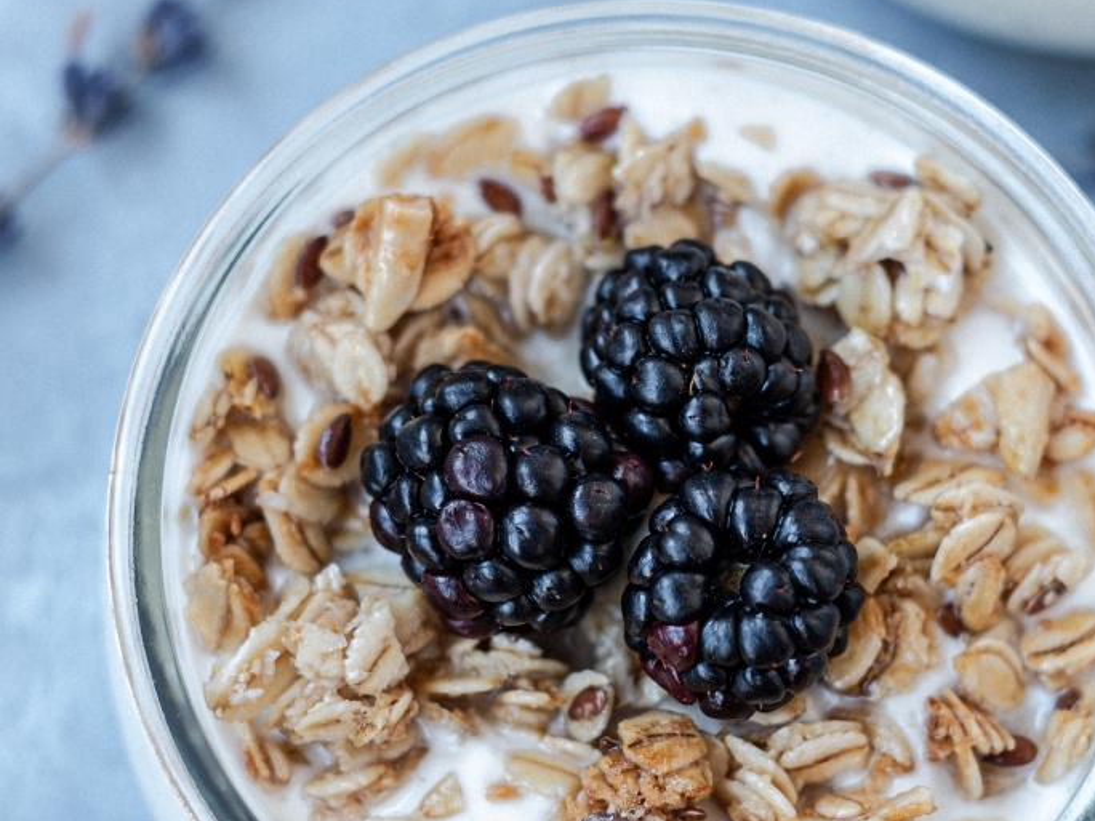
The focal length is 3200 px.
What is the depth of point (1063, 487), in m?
0.276
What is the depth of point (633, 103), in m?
0.282
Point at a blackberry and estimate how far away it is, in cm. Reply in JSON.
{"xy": [500, 498], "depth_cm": 24.8}
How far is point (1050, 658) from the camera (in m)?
0.269
